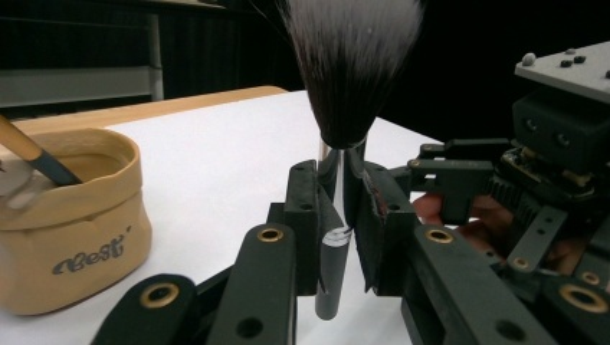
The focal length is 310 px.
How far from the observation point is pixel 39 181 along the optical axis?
0.447ft

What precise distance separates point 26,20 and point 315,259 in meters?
1.681

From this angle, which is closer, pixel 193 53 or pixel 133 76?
pixel 133 76

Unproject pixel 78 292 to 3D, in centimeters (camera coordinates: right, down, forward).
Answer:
(-12.4, 6.6, 16.9)

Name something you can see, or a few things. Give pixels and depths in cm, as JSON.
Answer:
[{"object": "makeup brush", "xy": [338, 164], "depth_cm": 9.0}, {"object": "wooden handle", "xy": [32, 153], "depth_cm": 12.0}]

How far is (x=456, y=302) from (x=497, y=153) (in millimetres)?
180

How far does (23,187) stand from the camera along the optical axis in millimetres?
132

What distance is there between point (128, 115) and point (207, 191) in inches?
9.35

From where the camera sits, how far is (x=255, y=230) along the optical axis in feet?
0.241

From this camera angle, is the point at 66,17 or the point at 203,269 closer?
the point at 203,269

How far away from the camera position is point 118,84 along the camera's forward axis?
154.3cm

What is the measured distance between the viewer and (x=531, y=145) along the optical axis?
17.3cm

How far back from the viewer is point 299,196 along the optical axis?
8.4 cm

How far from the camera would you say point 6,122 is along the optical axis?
107 millimetres

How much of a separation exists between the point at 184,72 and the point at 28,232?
2.085 meters

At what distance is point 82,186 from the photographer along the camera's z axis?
0.149 m

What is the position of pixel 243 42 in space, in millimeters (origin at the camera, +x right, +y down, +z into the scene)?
(-279, -589, 1405)

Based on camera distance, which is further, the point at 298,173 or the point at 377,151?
the point at 377,151
